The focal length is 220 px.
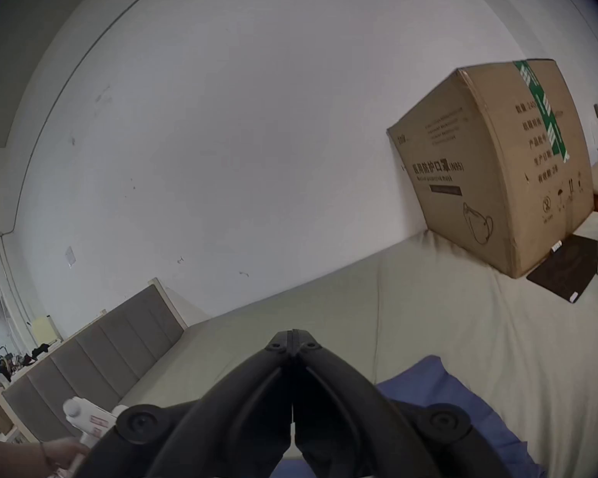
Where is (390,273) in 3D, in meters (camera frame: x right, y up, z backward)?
(0.328, -0.122, -0.728)

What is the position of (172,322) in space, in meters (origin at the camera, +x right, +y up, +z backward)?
(-0.771, -0.511, -1.123)

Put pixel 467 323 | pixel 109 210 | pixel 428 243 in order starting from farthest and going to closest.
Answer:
pixel 109 210, pixel 428 243, pixel 467 323

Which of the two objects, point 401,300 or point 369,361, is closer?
point 369,361

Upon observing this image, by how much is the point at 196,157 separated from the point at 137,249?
734mm

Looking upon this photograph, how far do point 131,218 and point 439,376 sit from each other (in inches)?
62.73

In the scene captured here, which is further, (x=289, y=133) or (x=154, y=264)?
(x=154, y=264)

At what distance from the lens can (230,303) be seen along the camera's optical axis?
114.7 cm

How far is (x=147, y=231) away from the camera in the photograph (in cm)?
111.4

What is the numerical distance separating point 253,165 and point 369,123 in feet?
1.864

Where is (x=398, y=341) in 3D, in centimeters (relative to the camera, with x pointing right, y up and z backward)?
(22.5, -22.7, -42.1)

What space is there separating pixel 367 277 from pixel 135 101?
164.9 centimetres

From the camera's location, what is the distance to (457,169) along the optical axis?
19.13 inches

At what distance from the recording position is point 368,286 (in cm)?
73.0

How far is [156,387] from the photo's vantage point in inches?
24.12

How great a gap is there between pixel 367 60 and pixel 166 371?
5.556ft

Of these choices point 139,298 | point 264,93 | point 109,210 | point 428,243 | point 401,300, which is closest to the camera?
point 401,300

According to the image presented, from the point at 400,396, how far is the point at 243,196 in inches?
38.04

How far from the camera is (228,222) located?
1.040 meters

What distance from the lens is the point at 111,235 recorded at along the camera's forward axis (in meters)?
1.163

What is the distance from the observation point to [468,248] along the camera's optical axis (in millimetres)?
578

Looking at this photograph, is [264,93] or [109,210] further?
[109,210]

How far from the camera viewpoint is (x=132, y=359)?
29.73 inches
